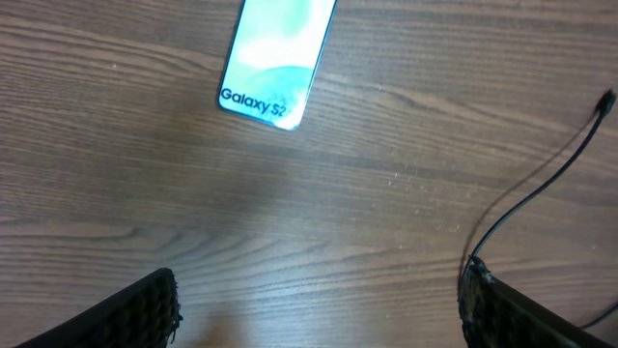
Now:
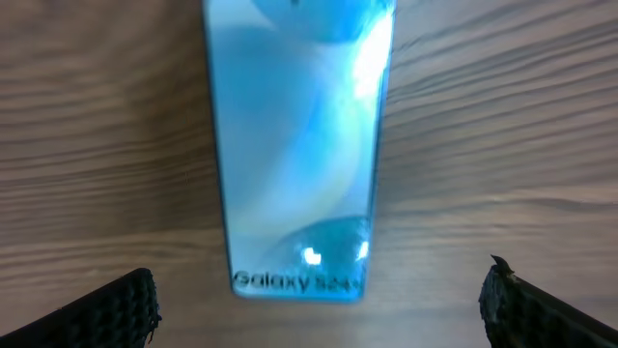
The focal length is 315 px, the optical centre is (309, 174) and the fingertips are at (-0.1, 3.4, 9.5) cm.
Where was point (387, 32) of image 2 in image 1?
out of view
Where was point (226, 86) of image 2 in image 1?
out of view
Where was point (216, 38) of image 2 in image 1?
out of view
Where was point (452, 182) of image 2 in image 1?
[359, 70]
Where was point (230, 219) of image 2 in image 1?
[233, 52]
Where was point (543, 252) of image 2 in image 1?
[397, 129]
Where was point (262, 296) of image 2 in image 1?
[235, 110]
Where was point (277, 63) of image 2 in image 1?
out of view
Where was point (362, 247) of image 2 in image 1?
[305, 90]
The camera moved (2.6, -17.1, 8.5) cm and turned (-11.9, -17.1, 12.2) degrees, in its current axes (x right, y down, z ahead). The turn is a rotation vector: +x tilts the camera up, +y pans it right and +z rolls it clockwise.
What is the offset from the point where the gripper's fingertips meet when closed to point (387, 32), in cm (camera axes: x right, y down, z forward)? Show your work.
In image 1: out of view, so can't triangulate
Depth ~ 12.0 cm
Right of the camera = (x - centre x) * depth / focal length = (387 - 309) * 12.0 / 315 = 3.0 cm
Down from the camera = (y - centre y) * depth / focal length = (32 - 174) * 12.0 / 315 = -5.4 cm
From the fingertips = (right, down, depth) - fingertips = (3.0, -5.4, 12.0) - (-0.1, 3.4, 9.5) = (3.1, -8.8, 2.5) cm
Between the fingers? no
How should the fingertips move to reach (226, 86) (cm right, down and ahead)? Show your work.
In image 1: out of view, so can't triangulate
Depth ~ 13.1 cm
Right of the camera = (x - centre x) * depth / focal length = (226 - 309) * 13.1 / 315 = -3.5 cm
Down from the camera = (y - centre y) * depth / focal length = (86 - 174) * 13.1 / 315 = -3.7 cm
From the fingertips = (right, down, depth) - fingertips = (-3.5, -3.7, 13.1) - (-0.1, 3.4, 9.5) = (-3.4, -7.1, 3.6) cm
Between the fingers? no
